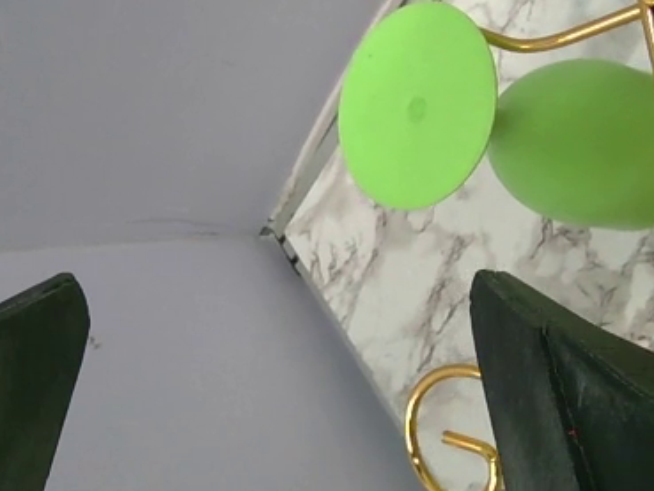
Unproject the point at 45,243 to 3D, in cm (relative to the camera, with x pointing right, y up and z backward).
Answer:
(-26.0, 0.2, -63.5)

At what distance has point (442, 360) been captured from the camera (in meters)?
0.59

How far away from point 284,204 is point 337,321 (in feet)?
0.46

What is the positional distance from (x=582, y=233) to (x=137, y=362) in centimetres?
37.2

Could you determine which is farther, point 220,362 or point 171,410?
point 220,362

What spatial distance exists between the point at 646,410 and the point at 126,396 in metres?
0.54

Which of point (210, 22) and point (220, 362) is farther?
point (220, 362)

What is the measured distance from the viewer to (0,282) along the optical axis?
589 mm

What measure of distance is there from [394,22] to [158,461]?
1.338ft

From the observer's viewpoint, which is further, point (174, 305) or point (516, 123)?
point (174, 305)

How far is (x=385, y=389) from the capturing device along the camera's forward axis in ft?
2.11

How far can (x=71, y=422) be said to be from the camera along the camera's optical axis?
52.8cm

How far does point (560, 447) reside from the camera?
10.1cm

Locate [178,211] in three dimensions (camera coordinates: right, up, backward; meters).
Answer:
(-0.151, 0.035, -0.702)

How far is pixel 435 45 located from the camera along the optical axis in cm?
24.1

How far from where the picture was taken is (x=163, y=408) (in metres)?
0.57

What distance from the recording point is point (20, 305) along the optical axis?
0.389 feet

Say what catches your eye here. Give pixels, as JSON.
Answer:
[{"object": "green wine glass", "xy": [589, 144]}]
